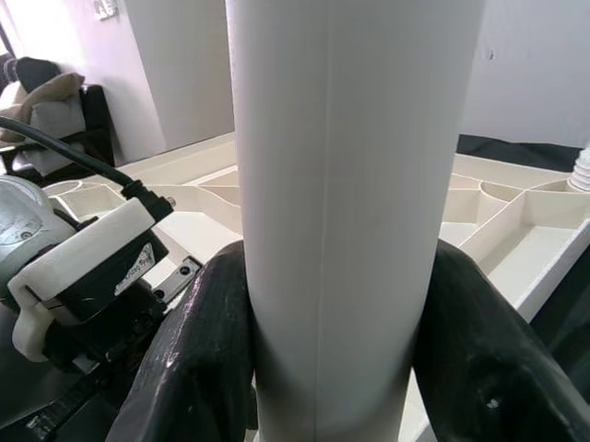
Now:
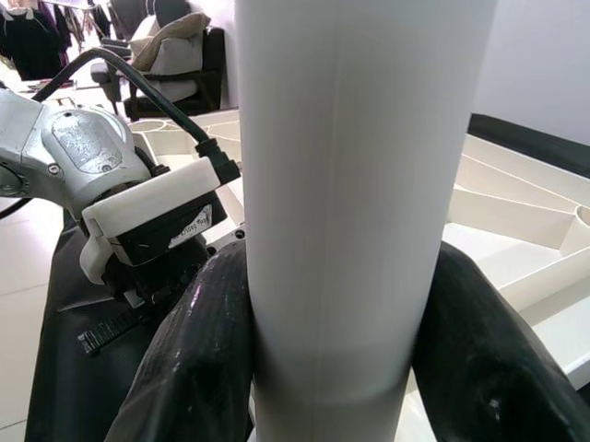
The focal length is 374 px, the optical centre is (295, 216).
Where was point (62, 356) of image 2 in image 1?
out of view
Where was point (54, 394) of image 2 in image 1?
out of view
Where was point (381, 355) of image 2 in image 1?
on the gripper
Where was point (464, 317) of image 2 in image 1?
on the gripper
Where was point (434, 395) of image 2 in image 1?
on the gripper
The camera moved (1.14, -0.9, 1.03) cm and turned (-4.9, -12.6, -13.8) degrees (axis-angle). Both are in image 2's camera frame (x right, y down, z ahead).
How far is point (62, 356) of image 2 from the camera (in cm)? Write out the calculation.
Match in image 1: out of view, so can't triangulate
Depth by eye: about 24.1 cm
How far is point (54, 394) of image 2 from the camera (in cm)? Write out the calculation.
Match in image 1: out of view, so can't triangulate
Depth by eye: about 21.9 cm
